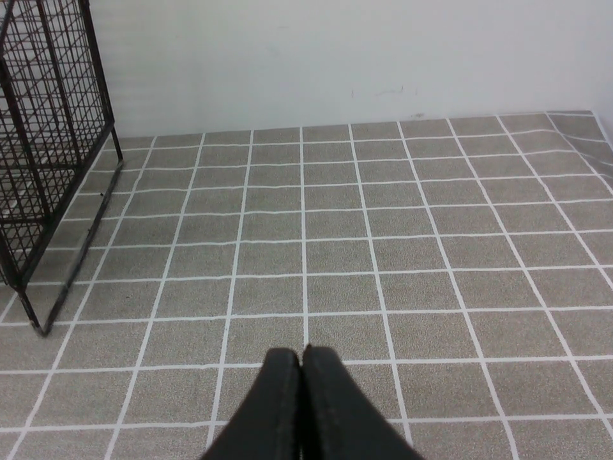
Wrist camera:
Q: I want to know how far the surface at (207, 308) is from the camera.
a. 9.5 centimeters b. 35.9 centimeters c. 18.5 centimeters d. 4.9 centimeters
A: b. 35.9 centimeters
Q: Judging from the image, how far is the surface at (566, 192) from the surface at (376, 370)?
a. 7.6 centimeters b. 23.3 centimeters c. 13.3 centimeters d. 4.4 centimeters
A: b. 23.3 centimeters
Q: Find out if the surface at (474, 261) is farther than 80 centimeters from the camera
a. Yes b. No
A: b. No
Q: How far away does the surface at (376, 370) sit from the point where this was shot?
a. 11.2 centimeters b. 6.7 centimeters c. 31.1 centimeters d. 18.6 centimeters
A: c. 31.1 centimeters
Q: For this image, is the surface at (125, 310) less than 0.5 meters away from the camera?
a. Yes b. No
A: a. Yes
